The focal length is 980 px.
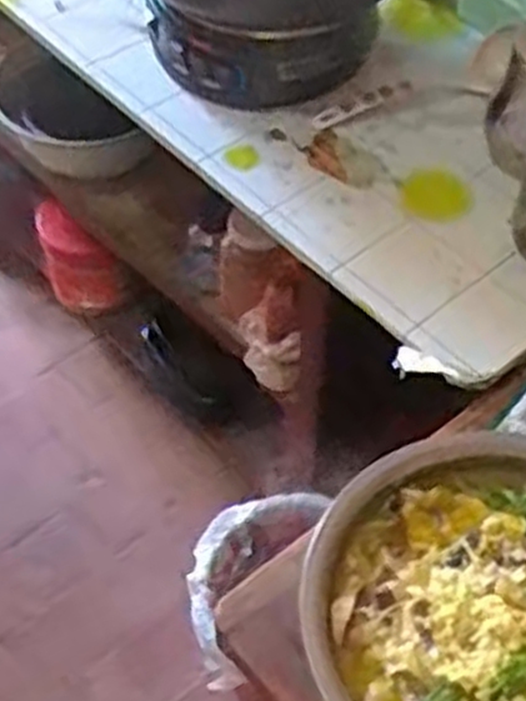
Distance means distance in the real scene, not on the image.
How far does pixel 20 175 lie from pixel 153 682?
2.897 feet

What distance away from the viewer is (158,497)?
1.586 m

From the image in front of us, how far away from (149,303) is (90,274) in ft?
0.364

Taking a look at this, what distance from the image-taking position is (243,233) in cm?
125.5

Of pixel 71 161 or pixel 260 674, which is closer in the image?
pixel 260 674

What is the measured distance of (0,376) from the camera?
1740 millimetres

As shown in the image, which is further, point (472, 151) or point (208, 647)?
point (208, 647)

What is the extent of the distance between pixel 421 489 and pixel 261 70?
534 millimetres

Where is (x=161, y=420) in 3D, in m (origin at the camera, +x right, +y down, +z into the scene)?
(-0.166, 0.117, 1.656)

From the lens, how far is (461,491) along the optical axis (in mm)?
720

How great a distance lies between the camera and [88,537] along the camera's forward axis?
1.556m

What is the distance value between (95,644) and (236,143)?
2.526 feet

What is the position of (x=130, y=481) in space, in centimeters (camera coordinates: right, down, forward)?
(-21.3, 21.3, 161.4)

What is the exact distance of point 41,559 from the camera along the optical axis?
1.535 metres

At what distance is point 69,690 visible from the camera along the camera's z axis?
1398mm

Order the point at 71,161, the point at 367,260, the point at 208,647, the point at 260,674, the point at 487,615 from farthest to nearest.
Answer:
the point at 71,161
the point at 208,647
the point at 367,260
the point at 260,674
the point at 487,615

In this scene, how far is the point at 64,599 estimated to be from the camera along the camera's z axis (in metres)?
1.489

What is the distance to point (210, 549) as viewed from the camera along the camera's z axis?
1265 millimetres

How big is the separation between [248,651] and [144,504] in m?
0.860

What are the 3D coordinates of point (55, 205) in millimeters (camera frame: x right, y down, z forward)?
(-339, -238, 1668)

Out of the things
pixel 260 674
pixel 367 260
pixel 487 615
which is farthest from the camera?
pixel 367 260

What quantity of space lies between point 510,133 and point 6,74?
840 millimetres

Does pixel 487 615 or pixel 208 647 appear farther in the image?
pixel 208 647
